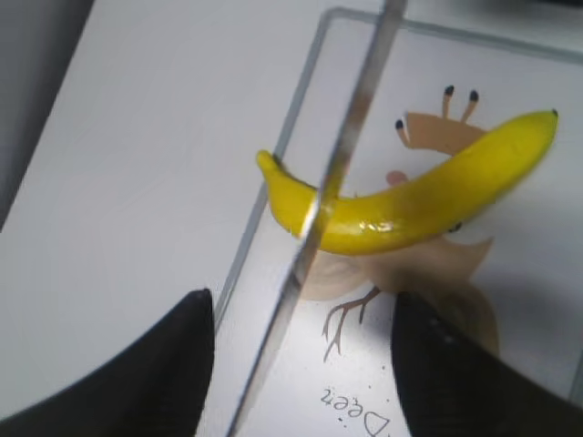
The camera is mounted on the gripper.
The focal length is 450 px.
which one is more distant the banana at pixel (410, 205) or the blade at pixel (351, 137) blade
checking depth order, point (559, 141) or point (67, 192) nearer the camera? point (559, 141)
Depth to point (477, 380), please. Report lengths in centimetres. 7.8
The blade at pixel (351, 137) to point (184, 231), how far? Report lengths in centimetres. 14.1
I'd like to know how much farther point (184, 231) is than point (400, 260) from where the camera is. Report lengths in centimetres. 4.9
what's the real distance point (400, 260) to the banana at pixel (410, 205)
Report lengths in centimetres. 4.5
